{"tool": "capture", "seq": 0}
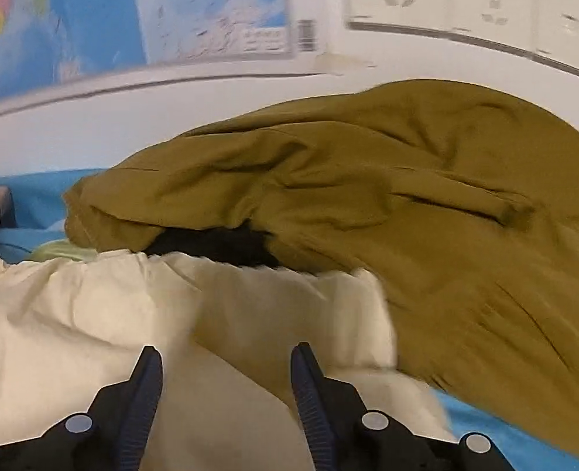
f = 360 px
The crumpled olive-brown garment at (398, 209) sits 0.216 metres from the camera.
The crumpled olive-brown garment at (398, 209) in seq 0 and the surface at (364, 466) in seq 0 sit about 0.173 metres from each other.
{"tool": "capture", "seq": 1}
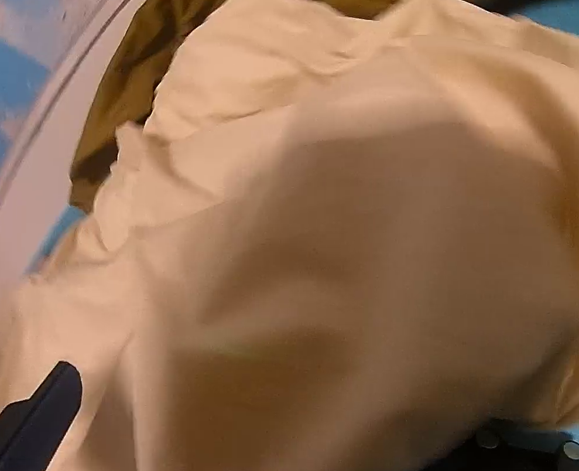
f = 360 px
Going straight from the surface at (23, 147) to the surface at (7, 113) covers 0.050 metres.
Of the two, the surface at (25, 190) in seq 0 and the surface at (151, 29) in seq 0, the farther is the surface at (25, 190) in seq 0.
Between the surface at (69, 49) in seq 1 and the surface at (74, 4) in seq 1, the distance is 0.049 metres.
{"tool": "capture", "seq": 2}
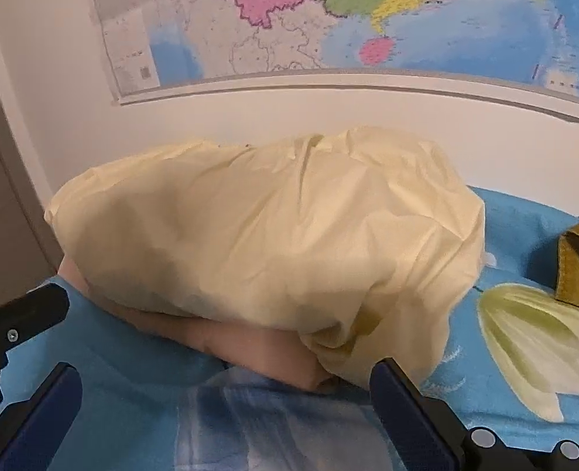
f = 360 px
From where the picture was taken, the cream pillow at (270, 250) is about 0.202 metres away.
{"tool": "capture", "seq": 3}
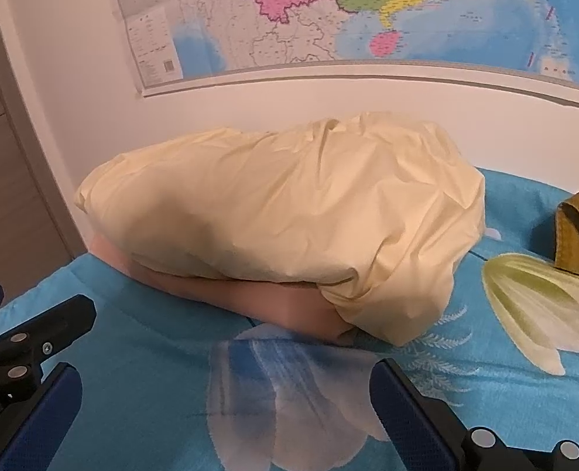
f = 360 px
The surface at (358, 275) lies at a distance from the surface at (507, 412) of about 0.127 metres.
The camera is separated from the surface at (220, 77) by 0.495 metres.
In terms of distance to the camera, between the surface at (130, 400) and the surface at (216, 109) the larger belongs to the surface at (216, 109).
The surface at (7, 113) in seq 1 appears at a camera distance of 0.295 metres.
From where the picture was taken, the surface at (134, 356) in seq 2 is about 0.251 metres away.
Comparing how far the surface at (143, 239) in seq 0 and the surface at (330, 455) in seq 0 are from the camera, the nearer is the surface at (330, 455) in seq 0.
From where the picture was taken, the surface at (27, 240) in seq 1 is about 0.426 metres away.
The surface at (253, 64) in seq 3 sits 0.456 metres from the camera.
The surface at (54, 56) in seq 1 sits 0.273 metres from the camera.
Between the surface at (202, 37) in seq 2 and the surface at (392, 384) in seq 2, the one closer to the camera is the surface at (392, 384) in seq 2.
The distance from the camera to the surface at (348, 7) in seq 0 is 0.247 metres.
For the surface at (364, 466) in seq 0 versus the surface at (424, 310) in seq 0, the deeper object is the surface at (424, 310) in seq 0.
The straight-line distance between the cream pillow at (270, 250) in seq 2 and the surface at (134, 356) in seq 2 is 0.146 metres.
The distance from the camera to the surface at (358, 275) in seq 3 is 0.205 metres.
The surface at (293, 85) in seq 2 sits 0.395 metres from the camera.
